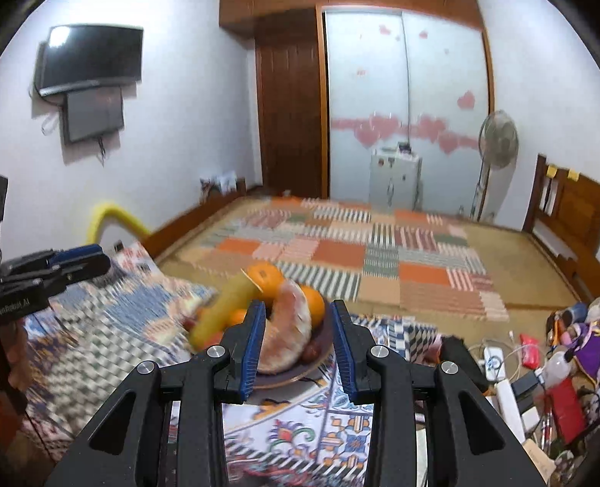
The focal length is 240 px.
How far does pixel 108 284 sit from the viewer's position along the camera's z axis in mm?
549

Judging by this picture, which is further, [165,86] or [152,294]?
[165,86]

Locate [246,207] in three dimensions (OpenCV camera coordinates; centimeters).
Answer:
(-30.6, -20.7, 132.0)

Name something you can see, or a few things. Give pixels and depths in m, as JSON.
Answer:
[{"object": "patchwork cover", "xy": [359, 249], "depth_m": 0.873}, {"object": "yellow padded bar", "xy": [109, 209], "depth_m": 1.044}, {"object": "patterned cloth", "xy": [302, 429], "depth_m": 0.181}, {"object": "plate", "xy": [282, 377], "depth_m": 0.220}]

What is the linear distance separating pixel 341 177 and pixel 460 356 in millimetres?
1933

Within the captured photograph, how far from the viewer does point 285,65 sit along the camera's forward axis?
2.186 meters

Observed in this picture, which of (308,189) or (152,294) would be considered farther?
(308,189)

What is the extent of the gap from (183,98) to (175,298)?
184.2 centimetres

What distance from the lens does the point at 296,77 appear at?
2.224 m

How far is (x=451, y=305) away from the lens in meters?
0.570

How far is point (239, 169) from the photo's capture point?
254.6 centimetres

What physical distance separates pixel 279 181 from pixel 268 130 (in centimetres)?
66.0

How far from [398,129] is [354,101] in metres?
0.439

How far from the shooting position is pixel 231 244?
3.082 ft

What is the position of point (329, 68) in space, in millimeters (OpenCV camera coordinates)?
(266, -1522, 1640)

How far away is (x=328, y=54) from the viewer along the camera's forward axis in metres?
1.573

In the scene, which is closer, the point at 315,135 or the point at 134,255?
the point at 134,255

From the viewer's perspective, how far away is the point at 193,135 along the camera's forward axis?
5.635ft
